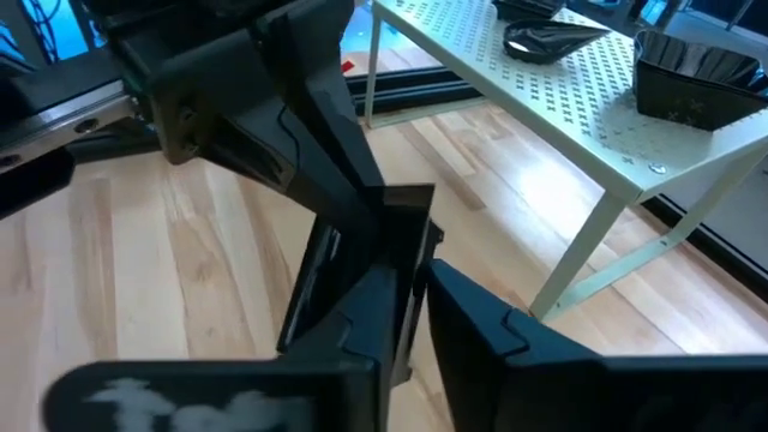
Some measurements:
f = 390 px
how far left right up down to get on the square black dish located at (700, 83)
Measure in cm. 19.5 cm to the right and 4.7 cm up
What is the projected distance from the fingertips to the square black dish located at (700, 83) along the approach direction (cm)? About 16.8 cm
